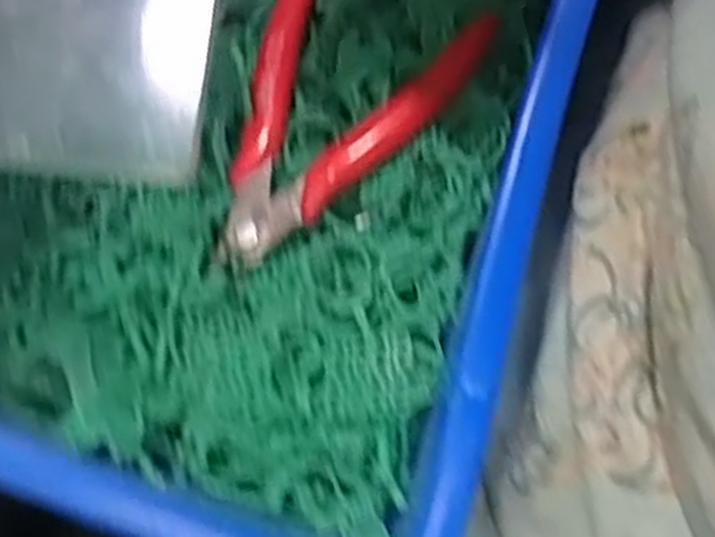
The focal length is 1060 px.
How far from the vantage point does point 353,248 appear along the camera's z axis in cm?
34.2

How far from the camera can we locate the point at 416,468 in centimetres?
33.4

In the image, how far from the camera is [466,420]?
1.025 feet

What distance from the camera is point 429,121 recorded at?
34.9 cm

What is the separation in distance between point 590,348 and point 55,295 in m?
0.17

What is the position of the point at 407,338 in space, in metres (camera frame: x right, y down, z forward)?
(0.015, 0.022, 0.330)

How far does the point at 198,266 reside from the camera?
0.34m

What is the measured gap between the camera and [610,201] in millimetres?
332

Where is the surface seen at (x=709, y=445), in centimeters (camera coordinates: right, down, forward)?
(9.1, 4.6, 27.8)

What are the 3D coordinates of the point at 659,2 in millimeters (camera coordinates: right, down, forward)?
(105, -93, 367)

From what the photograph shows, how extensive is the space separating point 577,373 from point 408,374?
0.167 ft

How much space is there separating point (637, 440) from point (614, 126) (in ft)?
0.33

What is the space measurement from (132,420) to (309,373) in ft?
0.18

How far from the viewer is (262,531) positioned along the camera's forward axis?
0.32m

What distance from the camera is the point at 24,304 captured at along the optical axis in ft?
1.12

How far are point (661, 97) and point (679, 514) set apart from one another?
0.13 metres

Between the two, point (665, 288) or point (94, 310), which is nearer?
point (665, 288)

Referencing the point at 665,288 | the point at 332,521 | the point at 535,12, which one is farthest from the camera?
the point at 535,12

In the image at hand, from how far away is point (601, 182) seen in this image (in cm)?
33.4

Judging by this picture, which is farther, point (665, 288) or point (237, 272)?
point (237, 272)

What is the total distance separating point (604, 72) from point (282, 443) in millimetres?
168

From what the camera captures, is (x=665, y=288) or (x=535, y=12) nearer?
(x=665, y=288)

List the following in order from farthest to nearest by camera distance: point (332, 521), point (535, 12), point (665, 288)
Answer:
point (535, 12) > point (332, 521) > point (665, 288)
